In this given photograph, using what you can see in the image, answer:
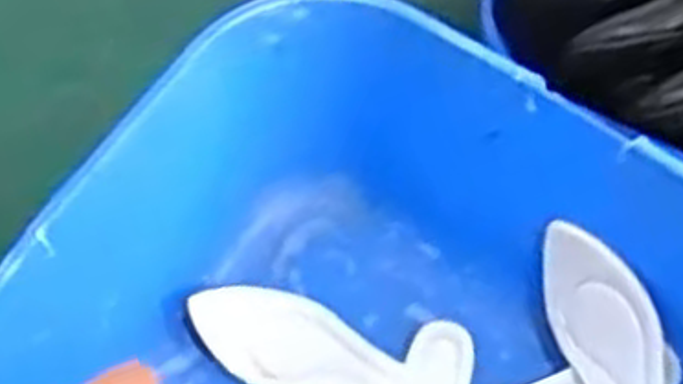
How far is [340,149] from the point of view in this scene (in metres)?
1.008

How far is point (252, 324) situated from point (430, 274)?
6.05 inches

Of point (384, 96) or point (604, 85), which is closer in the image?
point (384, 96)

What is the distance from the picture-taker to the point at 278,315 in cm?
97.8

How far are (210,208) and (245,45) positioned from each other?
13.5cm

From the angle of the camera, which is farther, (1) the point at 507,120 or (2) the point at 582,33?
(2) the point at 582,33

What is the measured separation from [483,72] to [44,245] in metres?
0.335

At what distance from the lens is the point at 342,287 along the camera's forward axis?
3.342ft

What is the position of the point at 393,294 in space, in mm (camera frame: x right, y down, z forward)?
(41, 81, 1012)

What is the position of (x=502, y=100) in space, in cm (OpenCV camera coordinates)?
(11.5, -6.6, 93.9)

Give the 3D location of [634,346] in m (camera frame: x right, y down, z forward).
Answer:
(0.214, 0.113, 0.956)

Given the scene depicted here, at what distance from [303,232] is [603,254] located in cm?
23.5

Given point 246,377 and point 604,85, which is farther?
point 604,85

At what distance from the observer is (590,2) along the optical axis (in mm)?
1263

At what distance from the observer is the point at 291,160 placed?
1.014m

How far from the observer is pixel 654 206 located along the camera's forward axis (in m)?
0.935

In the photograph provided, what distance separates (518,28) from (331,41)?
405 mm

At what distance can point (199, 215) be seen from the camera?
987 millimetres

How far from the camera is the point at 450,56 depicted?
93.6 cm

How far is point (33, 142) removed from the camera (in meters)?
1.485

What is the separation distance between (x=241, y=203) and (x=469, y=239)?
180mm
